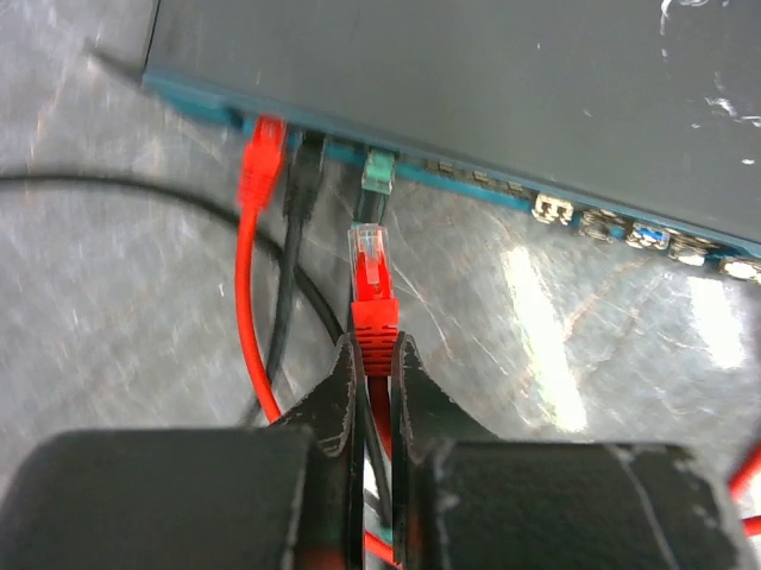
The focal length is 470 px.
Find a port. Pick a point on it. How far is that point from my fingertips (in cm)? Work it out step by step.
Where the fingertips would meet: pixel (382, 345), depth ≈ 14.9 cm
Port: pixel (551, 210), depth ≈ 17.3 cm
Forward = object depth − fingertip depth = 17.3 − 14.9 = 2.4 cm
Right of the fingertips ≈ 6.3 cm
Down from the fingertips ≈ -4.7 cm
Total distance = √(forward² + right² + down²) = √(2.4² + 6.3² + (-4.7)²) = 8.2 cm
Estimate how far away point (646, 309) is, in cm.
21.4
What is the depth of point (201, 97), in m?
0.15
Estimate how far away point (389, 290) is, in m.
0.13
